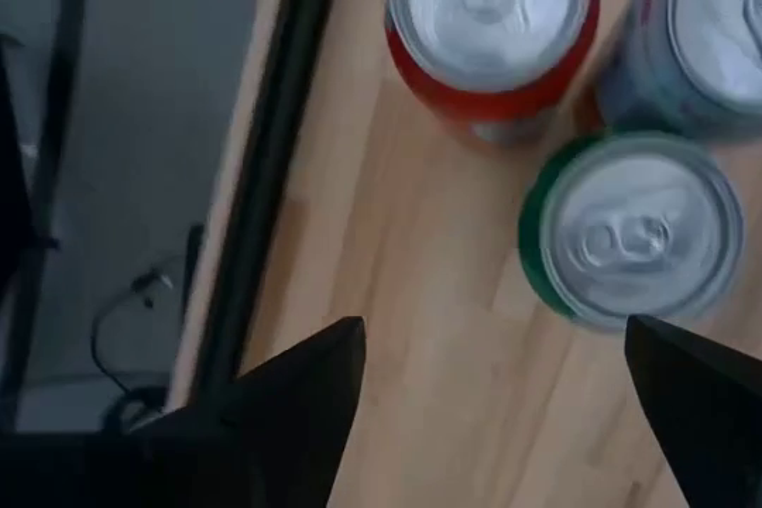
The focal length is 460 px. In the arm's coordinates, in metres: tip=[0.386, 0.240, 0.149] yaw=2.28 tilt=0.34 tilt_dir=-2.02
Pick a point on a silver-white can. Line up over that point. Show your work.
Silver-white can: pixel (726, 68)
Going straight down, the gripper lands at: (505, 282)
Offset right in the picture ≈ 0.059 m
Offset up in the picture ≈ 0.068 m
Picture right, in the arm's axes = (cos(yaw), sin(yaw)) = (cos(2.28), sin(2.28)) = (-0.651, 0.759)
Picture up, in the arm's axes = (-sin(yaw), cos(yaw)) = (-0.759, -0.651)
Move = offset right × picture right + offset up × picture up = 0.059 × (-0.651, 0.759) + 0.068 × (-0.759, -0.651) = (-0.090, 0.001) m
Target = tip + move = (0.386, 0.240) + (-0.090, 0.001) = (0.296, 0.241) m
Length of the move = √((-0.090)² + 0.001²) = 0.090 m
Lined up before moving (within 0.02 m)? 0.090 ≥ 0.02, so no
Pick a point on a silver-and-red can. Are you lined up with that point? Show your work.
Silver-and-red can: pixel (488, 54)
Going straight down, the gripper lands at: (505, 282)
Offset right in the picture ≈ -0.001 m
Offset up in the picture ≈ 0.072 m
Picture right, in the arm's axes = (cos(yaw), sin(yaw)) = (cos(2.28), sin(2.28)) = (-0.651, 0.759)
Picture up, in the arm's axes = (-sin(yaw), cos(yaw)) = (-0.759, -0.651)
Move = offset right × picture right + offset up × picture up = -0.001 × (-0.651, 0.759) + 0.072 × (-0.759, -0.651) = (-0.054, -0.048) m
Target = tip + move = (0.386, 0.240) + (-0.054, -0.048) = (0.332, 0.192) m
Length of the move = √((-0.054)² + (-0.048)²) = 0.072 m
Lined up (within 0.02 m)? 0.072 ≥ 0.02, so no
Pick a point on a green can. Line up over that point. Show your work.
Green can: pixel (632, 227)
Going straight down, the gripper lands at: (505, 282)
Offset right in the picture ≈ 0.037 m
Offset up in the picture ≈ 0.026 m
Picture right, in the arm's axes = (cos(yaw), sin(yaw)) = (cos(2.28), sin(2.28)) = (-0.651, 0.759)
Picture up, in the arm's axes = (-sin(yaw), cos(yaw)) = (-0.759, -0.651)
Move = offset right × picture right + offset up × picture up = 0.037 × (-0.651, 0.759) + 0.026 × (-0.759, -0.651) = (-0.044, 0.011) m
Target = tip + move = (0.386, 0.240) + (-0.044, 0.011) = (0.342, 0.251) m
Length of the move = √((-0.044)² + 0.011²) = 0.045 m
Lined up before moving (within 0.02 m)? 0.045 ≥ 0.02, so no
